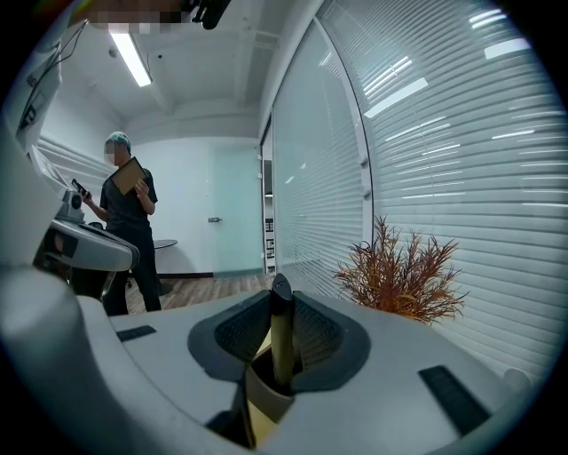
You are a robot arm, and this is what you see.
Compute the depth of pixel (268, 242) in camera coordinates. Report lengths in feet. 8 ft
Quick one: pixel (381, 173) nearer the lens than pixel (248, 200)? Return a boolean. True
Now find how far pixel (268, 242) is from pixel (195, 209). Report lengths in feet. 5 ft
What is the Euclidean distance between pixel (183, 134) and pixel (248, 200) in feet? 6 ft
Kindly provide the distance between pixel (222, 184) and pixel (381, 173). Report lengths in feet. 8 ft
